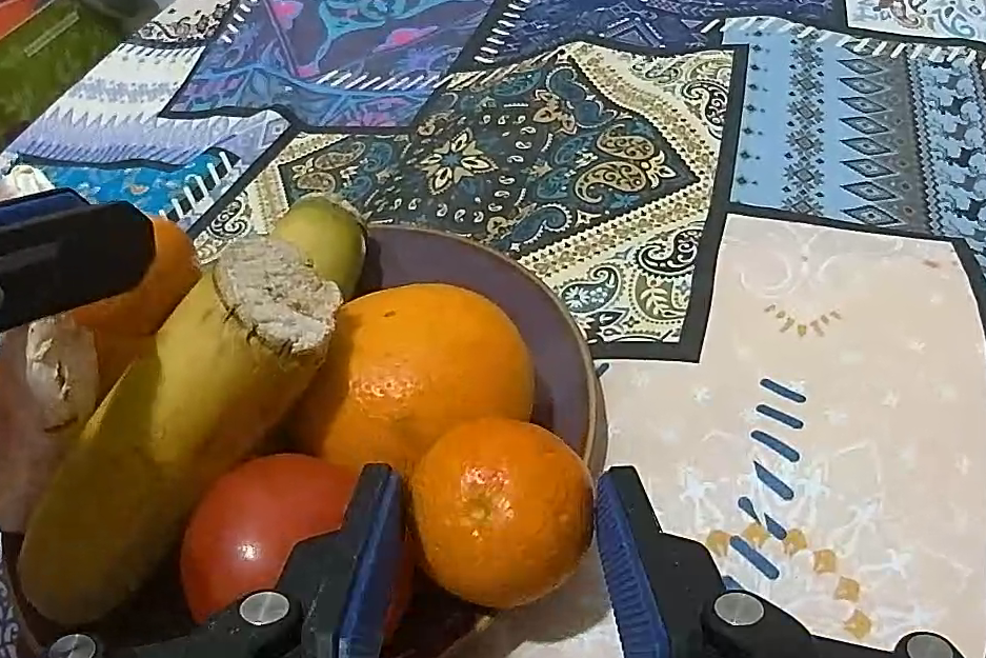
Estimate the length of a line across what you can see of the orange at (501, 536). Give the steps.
Physical span ≈ 3.6 cm
Endpoints: (498, 420), (504, 608)
Span in the image = √((504 − 498)² + (608 − 420)²) = 188 px
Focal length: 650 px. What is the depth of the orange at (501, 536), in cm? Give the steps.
Distance = focal length × physical span ÷ span in the image = 650 × 3.6 ÷ 188 = 12.4 cm
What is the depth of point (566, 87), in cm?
29.0
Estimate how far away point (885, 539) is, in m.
0.132
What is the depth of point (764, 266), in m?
0.203
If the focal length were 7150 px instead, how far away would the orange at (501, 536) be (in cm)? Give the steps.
Distance = focal length × physical span ÷ span in the image = 7150 × 3.6 ÷ 188 = 136.9 cm
